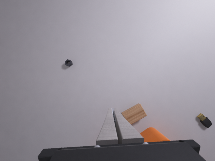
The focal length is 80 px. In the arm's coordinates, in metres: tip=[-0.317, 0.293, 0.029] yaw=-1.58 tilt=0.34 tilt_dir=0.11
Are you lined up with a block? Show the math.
Block: pixel (134, 113)
Going straight down, the gripper lands at: (111, 103)
Error right in the picture ~ 0.051 m
Error up in the picture ~ -0.023 m
Picture right, in the arm's axes = (cos(yaw), sin(yaw)) = (cos(-1.58), sin(-1.58)) = (-0.009, -1.000)
Picture up, in the arm's axes = (-sin(yaw), cos(yaw)) = (1.000, -0.009)
Move = error right * picture right + error up * picture up = 0.051 * (-0.009, -1.000) + (-0.023) * (1.000, -0.009) = (-0.023, -0.051) m
New position = tip + move = (-0.317, 0.293) + (-0.023, -0.051) = (-0.340, 0.242) m
Distance to move = sqrt((-0.023)**2 + (-0.051)**2) = 0.056 m
Lined up (within 0.02 m)? 0.056 >= 0.02, so no
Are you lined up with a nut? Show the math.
Nut: pixel (67, 61)
Going straight down, the gripper lands at: (111, 103)
Error right in the picture ~ -0.112 m
Error up in the picture ~ 0.114 m
Picture right, in the arm's axes = (cos(yaw), sin(yaw)) = (cos(-1.58), sin(-1.58)) = (-0.009, -1.000)
Picture up, in the arm's axes = (-sin(yaw), cos(yaw)) = (1.000, -0.009)
Move = error right * picture right + error up * picture up = -0.112 * (-0.009, -1.000) + 0.114 * (1.000, -0.009) = (0.115, 0.111) m
New position = tip + move = (-0.317, 0.293) + (0.115, 0.111) = (-0.202, 0.404) m
Distance to move = sqrt(0.115**2 + 0.111**2) = 0.160 m
Lined up (within 0.02 m)? 0.160 >= 0.02, so no
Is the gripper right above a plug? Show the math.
Plug: pixel (204, 120)
Going straight down, the gripper lands at: (111, 103)
Error right in the picture ~ 0.214 m
Error up in the picture ~ -0.046 m
Picture right, in the arm's axes = (cos(yaw), sin(yaw)) = (cos(-1.58), sin(-1.58)) = (-0.009, -1.000)
Picture up, in the arm's axes = (-sin(yaw), cos(yaw)) = (1.000, -0.009)
Move = error right * picture right + error up * picture up = 0.214 * (-0.009, -1.000) + (-0.046) * (1.000, -0.009) = (-0.048, -0.214) m
New position = tip + move = (-0.317, 0.293) + (-0.048, -0.214) = (-0.365, 0.079) m
Distance to move = sqrt((-0.048)**2 + (-0.214)**2) = 0.219 m
Lined up (within 0.02 m)? 0.219 >= 0.02, so no
